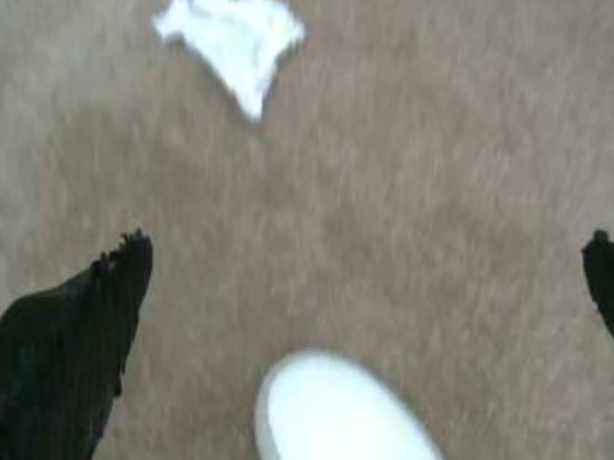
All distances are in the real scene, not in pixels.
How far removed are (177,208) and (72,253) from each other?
72mm

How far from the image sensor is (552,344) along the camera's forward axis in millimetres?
380

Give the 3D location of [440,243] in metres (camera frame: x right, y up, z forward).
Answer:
(0.102, -0.008, 0.402)

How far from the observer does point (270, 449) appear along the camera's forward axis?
29.8 centimetres

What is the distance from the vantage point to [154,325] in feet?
1.16

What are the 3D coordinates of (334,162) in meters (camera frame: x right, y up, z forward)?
(0.023, 0.039, 0.419)

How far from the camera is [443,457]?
33.9 cm

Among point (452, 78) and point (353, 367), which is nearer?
point (353, 367)

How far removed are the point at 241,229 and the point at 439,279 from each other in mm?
147

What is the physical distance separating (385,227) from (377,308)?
5.1 centimetres

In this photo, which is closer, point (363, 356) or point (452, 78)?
point (363, 356)

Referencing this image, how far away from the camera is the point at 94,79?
16.61 inches

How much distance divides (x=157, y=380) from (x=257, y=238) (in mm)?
101

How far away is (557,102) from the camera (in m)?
0.47

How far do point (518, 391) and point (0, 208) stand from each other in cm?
36.9

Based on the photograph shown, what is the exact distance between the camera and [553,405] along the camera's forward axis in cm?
36.2

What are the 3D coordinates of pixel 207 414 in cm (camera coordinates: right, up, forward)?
(-6.2, -8.7, 33.4)

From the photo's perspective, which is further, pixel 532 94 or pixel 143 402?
pixel 532 94

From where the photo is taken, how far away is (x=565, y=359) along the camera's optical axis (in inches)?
14.81

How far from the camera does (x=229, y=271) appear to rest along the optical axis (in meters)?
0.37
